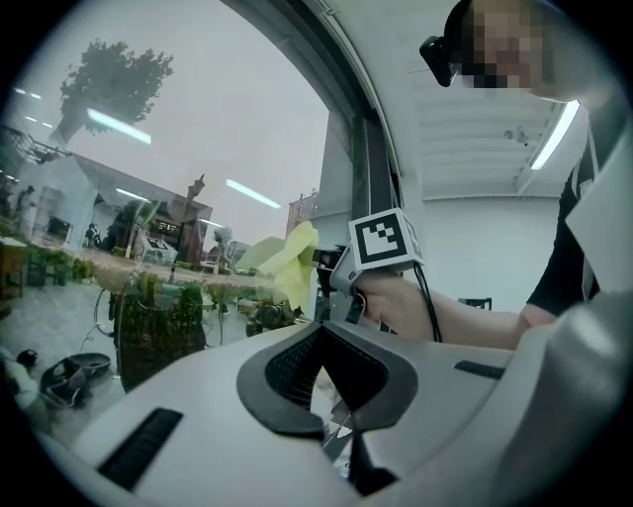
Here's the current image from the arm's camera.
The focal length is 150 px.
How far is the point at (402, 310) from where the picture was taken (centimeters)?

16 cm

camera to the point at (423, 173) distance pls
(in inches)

71 in

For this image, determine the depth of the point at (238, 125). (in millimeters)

385 mm

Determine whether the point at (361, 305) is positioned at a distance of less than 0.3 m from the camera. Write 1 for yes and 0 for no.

1

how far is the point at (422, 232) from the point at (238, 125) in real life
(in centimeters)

174 cm

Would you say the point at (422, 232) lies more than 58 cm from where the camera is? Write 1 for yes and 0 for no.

1

